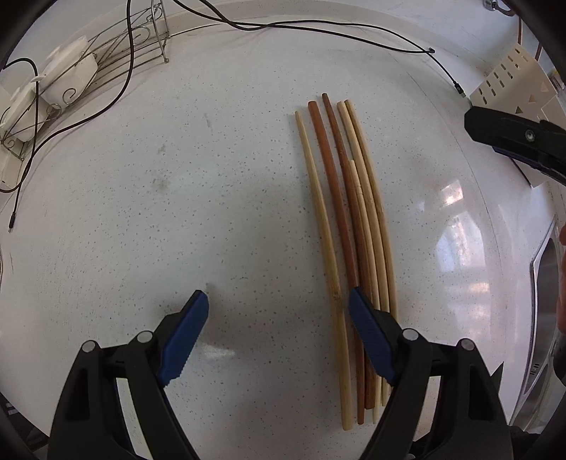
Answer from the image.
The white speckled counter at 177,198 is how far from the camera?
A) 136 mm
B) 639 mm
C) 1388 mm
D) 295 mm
A)
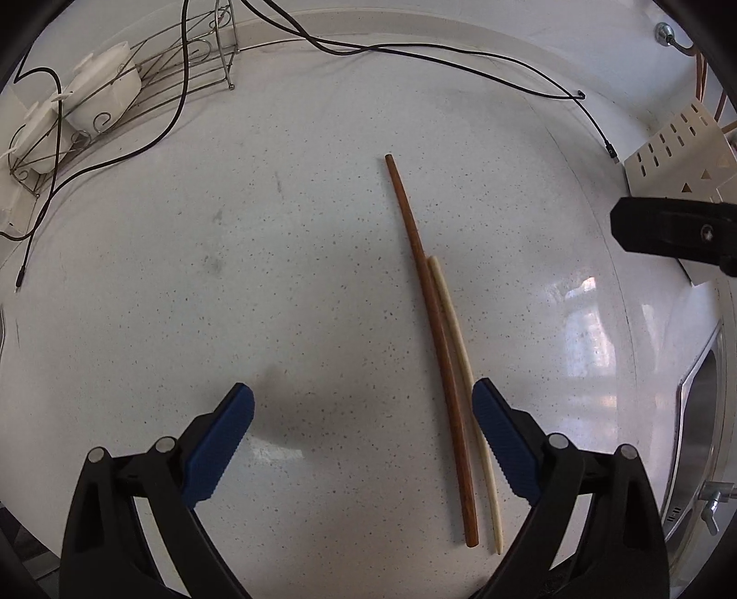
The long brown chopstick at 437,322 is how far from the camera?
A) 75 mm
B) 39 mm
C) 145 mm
C)
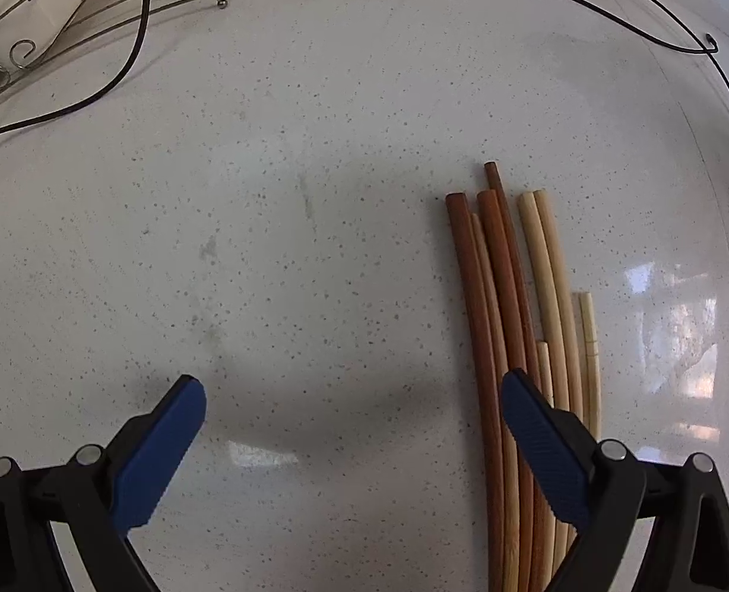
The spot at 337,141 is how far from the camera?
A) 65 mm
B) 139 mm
B)
